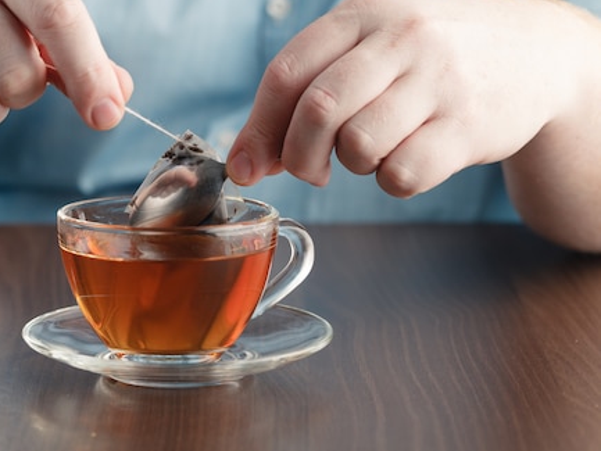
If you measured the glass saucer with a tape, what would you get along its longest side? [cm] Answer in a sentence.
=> It comes to about 13.5 cm.
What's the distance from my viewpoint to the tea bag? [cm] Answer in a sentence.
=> I'd estimate 79.0 cm.
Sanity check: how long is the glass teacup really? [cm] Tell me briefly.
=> Maybe 10.6 cm.
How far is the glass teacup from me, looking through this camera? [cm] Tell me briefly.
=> About 77.7 cm.
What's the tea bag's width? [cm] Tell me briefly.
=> Around 4.7 cm, I'd say.
